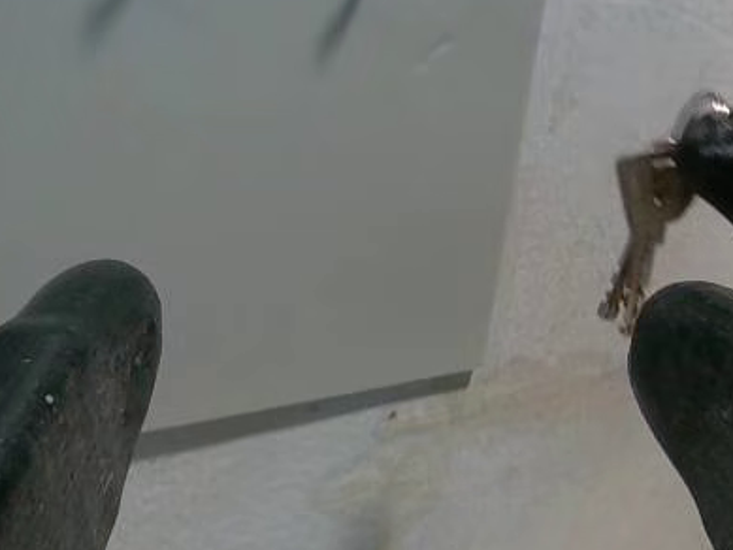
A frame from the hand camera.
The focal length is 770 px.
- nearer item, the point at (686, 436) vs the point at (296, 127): point at (686, 436)
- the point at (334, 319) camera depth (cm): 24.3
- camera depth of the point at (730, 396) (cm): 8.2
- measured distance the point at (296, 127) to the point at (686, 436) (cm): 14.5
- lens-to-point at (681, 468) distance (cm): 9.4
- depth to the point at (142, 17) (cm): 18.0
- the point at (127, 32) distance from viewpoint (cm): 18.0
